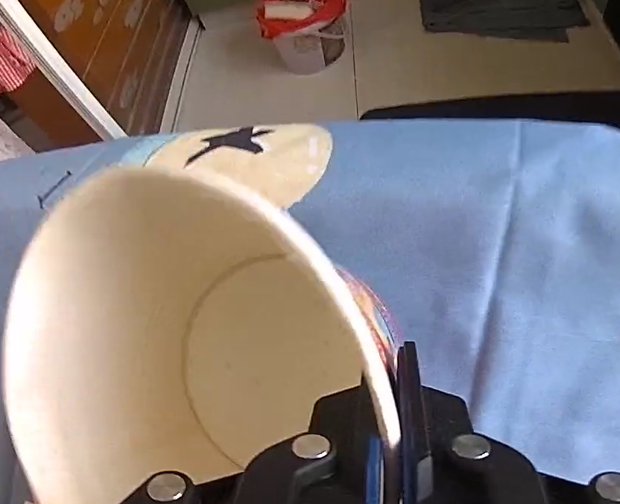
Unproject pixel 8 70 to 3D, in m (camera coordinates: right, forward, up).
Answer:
(-0.689, 0.797, 0.386)

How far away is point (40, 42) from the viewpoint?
726 mm

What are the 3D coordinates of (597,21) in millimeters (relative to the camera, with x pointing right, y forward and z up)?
(844, 1057, 712)

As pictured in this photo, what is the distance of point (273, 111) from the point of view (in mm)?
1254

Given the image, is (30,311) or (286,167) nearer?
(30,311)

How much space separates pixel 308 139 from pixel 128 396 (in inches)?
6.16

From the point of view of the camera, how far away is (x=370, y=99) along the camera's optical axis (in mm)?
1184

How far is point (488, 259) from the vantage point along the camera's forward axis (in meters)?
0.204

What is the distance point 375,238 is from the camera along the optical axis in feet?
0.730

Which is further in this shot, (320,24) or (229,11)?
(229,11)

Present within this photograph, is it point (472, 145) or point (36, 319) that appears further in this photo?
point (472, 145)

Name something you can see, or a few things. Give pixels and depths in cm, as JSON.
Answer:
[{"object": "red-lined bucket", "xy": [302, 18], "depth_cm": 108.0}, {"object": "cup", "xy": [183, 353], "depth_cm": 15.9}]

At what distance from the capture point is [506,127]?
214 mm

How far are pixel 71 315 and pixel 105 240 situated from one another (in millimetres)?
33

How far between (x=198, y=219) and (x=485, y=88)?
1.177 meters

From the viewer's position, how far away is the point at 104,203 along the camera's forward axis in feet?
0.384

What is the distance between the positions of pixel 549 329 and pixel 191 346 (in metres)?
0.156

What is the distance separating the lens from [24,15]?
0.668 metres
